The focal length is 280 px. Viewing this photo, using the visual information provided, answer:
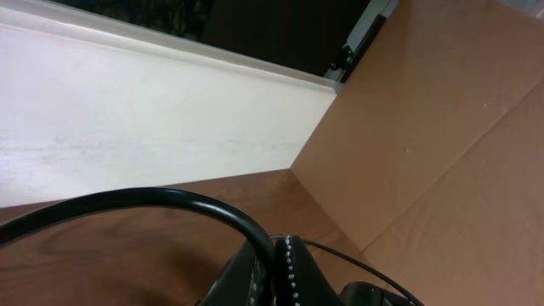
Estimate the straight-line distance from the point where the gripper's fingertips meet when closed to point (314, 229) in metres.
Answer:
0.86

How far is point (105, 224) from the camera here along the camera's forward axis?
0.58 m

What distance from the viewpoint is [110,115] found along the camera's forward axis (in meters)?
0.51

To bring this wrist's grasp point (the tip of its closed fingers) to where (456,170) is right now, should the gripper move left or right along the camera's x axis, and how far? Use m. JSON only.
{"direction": "right", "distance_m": 0.487}

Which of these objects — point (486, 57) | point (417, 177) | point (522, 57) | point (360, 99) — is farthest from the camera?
point (360, 99)

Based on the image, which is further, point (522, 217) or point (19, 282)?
point (522, 217)

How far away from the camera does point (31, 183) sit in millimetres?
510

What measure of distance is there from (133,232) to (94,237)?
0.07 metres

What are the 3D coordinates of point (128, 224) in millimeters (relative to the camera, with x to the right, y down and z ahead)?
(-320, 157, 605)

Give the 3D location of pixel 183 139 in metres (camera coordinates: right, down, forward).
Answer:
(-0.221, -0.033, 0.671)

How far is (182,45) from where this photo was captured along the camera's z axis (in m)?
0.53

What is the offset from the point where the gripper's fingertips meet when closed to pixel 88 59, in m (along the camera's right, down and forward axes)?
(-0.290, -0.182, 0.334)

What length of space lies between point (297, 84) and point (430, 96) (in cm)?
36.9

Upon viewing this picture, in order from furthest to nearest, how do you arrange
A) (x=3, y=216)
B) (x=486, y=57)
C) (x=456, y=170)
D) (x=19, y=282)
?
(x=456, y=170), (x=486, y=57), (x=3, y=216), (x=19, y=282)

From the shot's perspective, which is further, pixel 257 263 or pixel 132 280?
pixel 132 280

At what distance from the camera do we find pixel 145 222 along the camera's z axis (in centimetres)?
63.0

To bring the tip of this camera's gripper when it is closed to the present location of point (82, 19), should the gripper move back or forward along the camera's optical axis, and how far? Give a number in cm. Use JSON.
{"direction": "forward", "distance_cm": 31.3}

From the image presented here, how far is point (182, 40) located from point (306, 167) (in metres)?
0.68

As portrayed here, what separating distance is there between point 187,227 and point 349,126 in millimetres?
606

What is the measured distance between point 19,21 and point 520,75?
93.7 cm

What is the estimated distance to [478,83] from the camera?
0.68 m

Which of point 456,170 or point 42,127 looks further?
point 456,170

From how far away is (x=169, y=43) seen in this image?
1.671 ft

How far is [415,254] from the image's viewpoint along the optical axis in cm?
82.5

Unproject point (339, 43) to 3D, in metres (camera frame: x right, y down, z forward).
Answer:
(0.214, -0.359, 0.899)

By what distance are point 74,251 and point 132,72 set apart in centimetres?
34.8

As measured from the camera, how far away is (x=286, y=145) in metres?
1.01
